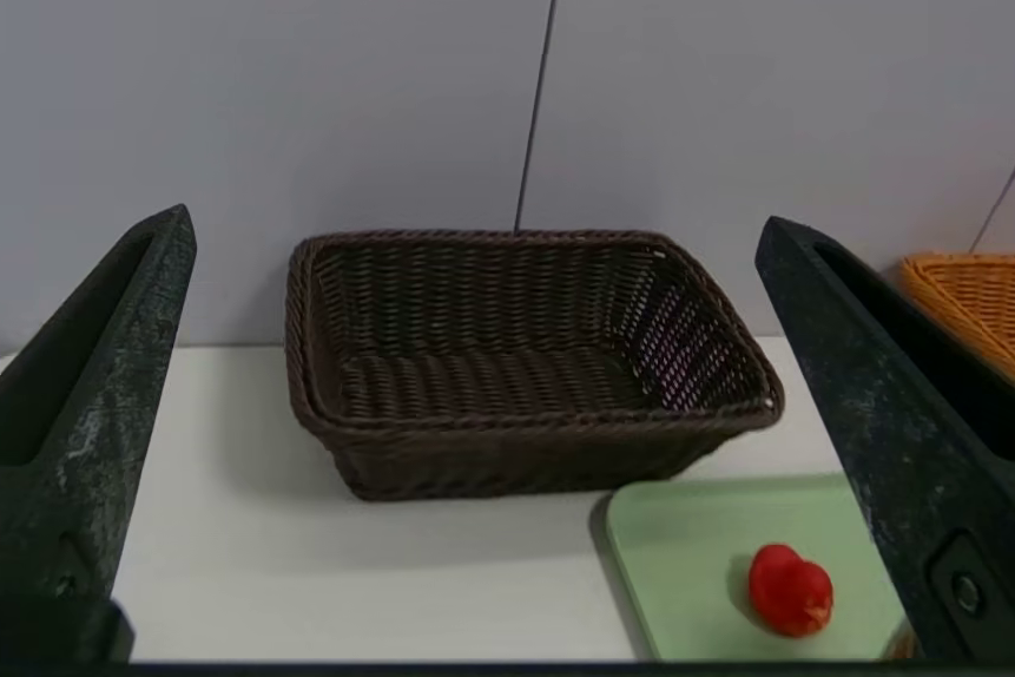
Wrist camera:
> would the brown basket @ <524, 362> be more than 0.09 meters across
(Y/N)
Y
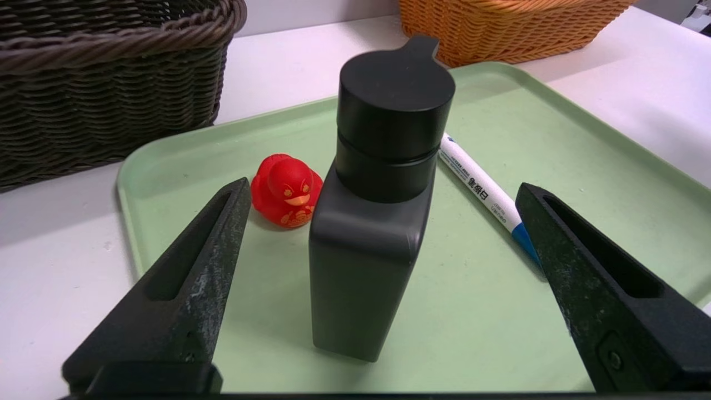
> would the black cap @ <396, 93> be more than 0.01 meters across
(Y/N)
Y
